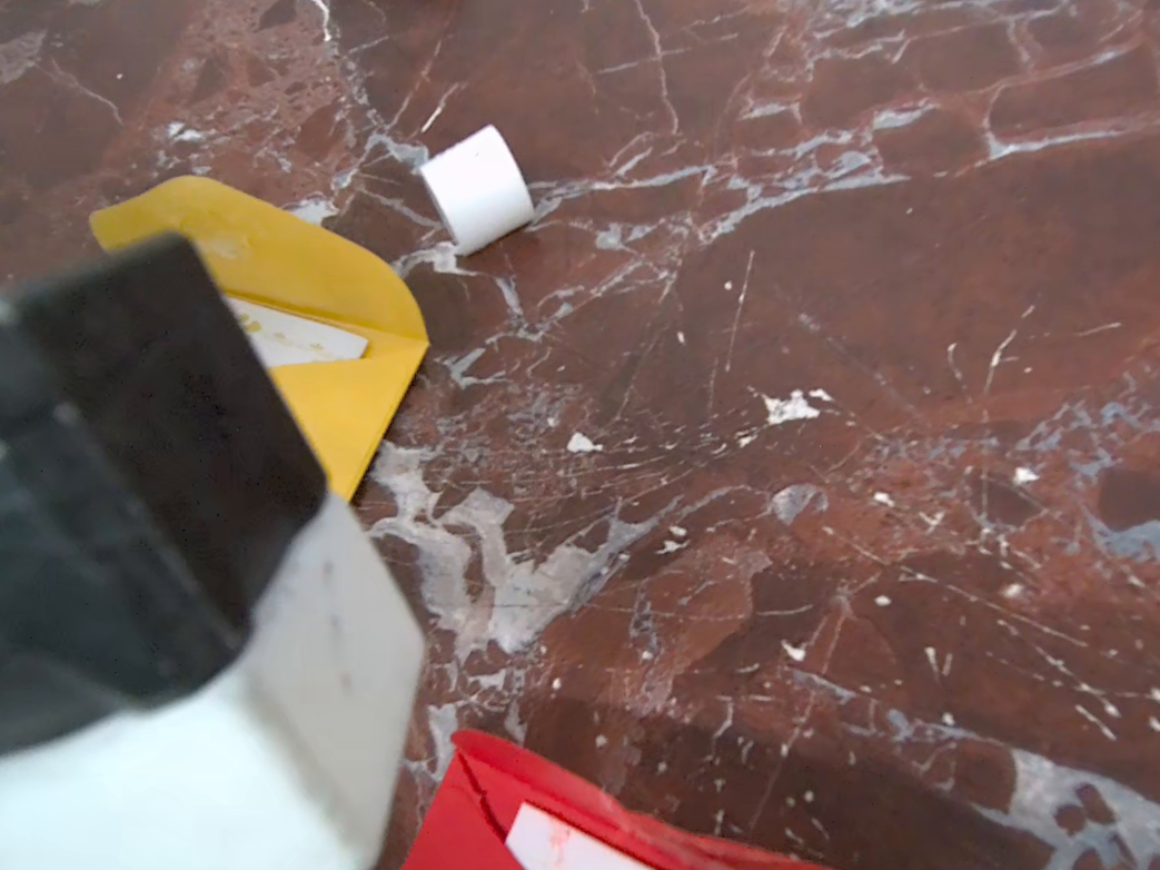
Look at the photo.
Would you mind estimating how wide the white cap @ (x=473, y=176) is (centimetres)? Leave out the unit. 2.3
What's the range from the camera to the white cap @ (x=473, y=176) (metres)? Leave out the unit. 0.193
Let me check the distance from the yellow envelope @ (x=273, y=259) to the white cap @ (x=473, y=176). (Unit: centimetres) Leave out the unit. 5.6
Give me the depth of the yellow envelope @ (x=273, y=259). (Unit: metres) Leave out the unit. 0.195
